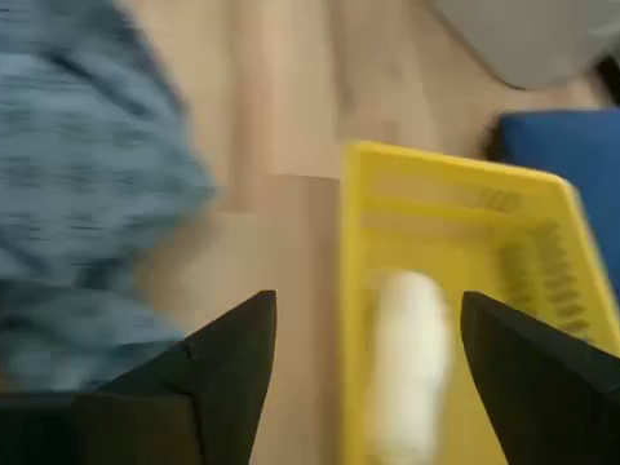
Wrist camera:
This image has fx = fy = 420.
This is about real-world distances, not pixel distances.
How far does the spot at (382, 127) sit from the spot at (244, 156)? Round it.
9 cm.

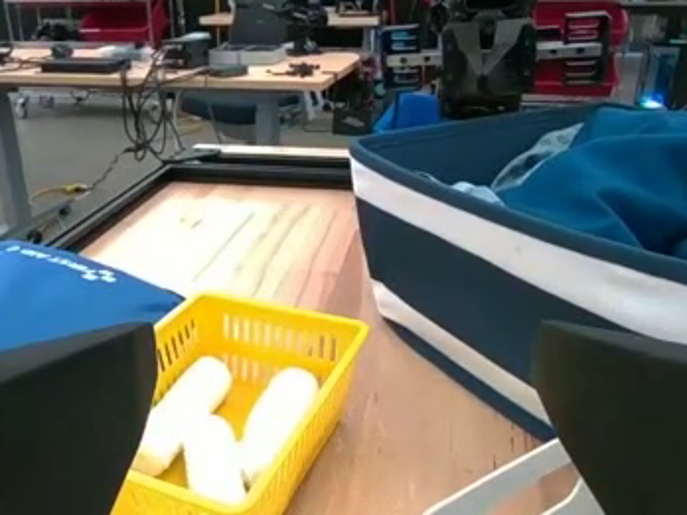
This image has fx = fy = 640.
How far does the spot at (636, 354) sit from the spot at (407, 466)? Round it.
28 cm.

